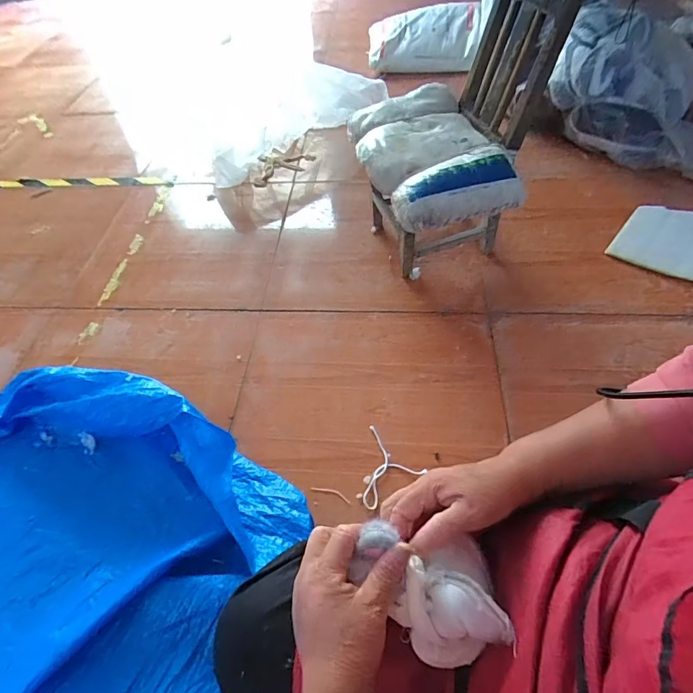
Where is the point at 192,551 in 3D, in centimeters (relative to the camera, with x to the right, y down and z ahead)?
(-26.3, 35.0, 71.9)

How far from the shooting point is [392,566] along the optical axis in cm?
34.0

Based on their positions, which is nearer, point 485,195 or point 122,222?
point 485,195

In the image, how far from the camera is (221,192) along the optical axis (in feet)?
4.761

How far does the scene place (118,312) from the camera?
3.777ft

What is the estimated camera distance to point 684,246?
3.695 feet

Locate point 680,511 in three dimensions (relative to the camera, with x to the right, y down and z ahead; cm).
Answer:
(20.0, 9.9, 25.2)

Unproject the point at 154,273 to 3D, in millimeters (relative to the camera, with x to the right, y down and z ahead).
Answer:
(-565, -216, 1241)

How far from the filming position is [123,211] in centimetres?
137.0

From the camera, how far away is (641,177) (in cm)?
132.8

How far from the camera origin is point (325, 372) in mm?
996

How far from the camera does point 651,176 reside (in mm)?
1324

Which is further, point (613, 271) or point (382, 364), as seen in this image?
point (613, 271)

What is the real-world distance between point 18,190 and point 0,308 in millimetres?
572

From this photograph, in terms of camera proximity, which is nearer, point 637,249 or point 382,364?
point 382,364

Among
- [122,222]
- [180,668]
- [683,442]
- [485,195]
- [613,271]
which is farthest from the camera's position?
[122,222]

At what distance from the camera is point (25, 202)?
144.8 centimetres

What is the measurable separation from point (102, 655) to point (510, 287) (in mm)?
1138

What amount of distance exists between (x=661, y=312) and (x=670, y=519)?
3.145ft

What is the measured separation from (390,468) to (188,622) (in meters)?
0.432

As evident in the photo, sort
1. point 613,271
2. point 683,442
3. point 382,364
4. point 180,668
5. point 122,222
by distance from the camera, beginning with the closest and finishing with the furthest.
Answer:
point 683,442, point 180,668, point 382,364, point 613,271, point 122,222

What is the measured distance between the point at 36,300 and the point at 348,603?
4.159 feet

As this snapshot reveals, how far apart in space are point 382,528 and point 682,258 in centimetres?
119.7
